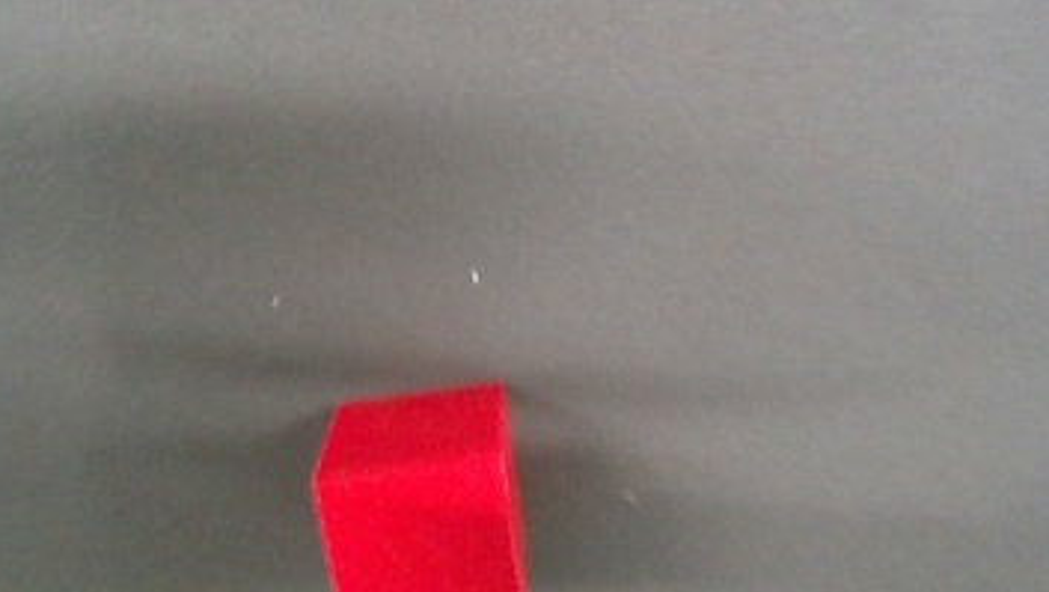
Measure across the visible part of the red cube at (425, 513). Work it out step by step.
Real span ≈ 3.5 cm
Endpoints: (321, 526), (519, 502)
Span in pixels = sqrt((519 - 321)^2 + (526 - 502)^2) = 199 px
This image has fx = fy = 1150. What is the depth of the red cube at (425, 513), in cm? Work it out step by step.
Distance = focal length * real span / span in pixels = 1150 * 3.5 / 199 = 20.2 cm
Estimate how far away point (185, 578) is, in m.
0.25
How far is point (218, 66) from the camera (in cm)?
22.2
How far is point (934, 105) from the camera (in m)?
0.23
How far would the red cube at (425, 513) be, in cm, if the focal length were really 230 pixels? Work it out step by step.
Distance = focal length * real span / span in pixels = 230 * 3.5 / 199 = 4.0 cm
